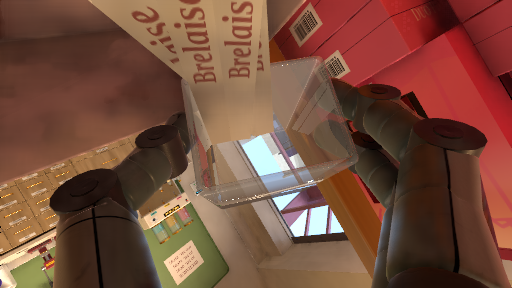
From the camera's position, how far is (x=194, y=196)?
138.90 inches

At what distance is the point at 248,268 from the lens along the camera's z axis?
11.926ft

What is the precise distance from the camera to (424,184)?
5.5 cm

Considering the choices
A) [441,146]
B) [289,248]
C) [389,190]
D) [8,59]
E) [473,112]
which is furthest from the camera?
[289,248]

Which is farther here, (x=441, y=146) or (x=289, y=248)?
(x=289, y=248)

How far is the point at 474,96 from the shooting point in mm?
198

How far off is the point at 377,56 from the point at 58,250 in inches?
9.70

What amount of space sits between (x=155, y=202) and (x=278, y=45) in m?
3.013

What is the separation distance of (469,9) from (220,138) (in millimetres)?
234

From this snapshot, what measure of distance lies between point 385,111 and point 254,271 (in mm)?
4078

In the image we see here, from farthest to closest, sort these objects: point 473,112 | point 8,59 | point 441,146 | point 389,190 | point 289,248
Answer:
1. point 289,248
2. point 473,112
3. point 8,59
4. point 389,190
5. point 441,146

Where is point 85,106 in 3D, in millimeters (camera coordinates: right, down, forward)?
(-91, -20, 130)

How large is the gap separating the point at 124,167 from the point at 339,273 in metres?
3.020

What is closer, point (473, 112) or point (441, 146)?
point (441, 146)

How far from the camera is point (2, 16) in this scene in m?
0.110

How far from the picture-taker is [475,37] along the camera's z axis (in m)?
0.209

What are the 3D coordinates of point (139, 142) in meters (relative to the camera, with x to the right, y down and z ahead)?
(-0.048, -0.001, 0.101)

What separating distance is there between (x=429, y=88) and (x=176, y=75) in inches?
8.57

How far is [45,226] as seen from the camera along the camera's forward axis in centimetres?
200.9

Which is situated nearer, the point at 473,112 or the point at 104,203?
the point at 104,203

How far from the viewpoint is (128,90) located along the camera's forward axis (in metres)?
0.145

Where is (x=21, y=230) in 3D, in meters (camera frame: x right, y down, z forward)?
(-1.821, 0.672, 1.892)

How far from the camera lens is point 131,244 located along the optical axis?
6.3 cm
